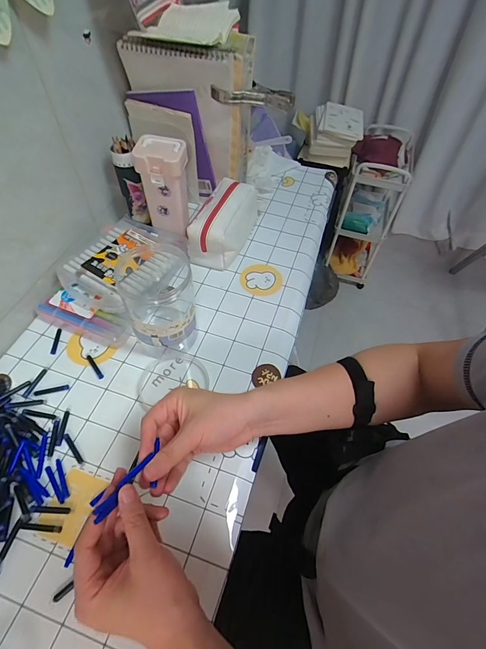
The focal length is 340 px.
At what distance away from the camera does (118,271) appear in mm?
574

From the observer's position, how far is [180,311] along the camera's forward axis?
589 millimetres

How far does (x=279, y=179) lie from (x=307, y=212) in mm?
143

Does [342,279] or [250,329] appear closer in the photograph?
[250,329]

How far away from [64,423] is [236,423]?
255mm

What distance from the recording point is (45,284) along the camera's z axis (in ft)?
1.90

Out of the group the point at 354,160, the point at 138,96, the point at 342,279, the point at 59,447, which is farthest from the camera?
the point at 342,279

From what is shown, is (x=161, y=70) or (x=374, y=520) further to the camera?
(x=161, y=70)

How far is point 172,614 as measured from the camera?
0.28 meters

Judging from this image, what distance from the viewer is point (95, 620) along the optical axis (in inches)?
10.91

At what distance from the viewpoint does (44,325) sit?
565 millimetres

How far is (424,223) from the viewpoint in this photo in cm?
181.3

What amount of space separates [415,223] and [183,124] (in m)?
1.58

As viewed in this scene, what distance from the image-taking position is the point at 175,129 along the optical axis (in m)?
0.65

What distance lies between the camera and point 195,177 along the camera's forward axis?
0.73 meters

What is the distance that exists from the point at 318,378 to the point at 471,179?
1.78 meters

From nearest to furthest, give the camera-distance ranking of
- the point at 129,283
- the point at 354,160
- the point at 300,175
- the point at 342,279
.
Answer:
the point at 129,283
the point at 300,175
the point at 354,160
the point at 342,279

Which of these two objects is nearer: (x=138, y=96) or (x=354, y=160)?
(x=138, y=96)

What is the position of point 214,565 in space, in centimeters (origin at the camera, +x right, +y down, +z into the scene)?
(-3.2, 27.4, 38.8)

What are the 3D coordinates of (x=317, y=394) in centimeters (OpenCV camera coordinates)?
(9.0, 8.4, 40.9)

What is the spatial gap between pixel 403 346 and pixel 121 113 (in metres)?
0.63

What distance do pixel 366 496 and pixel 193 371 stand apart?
0.29 metres

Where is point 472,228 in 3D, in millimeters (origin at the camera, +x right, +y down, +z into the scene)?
(1232, -515, 1828)
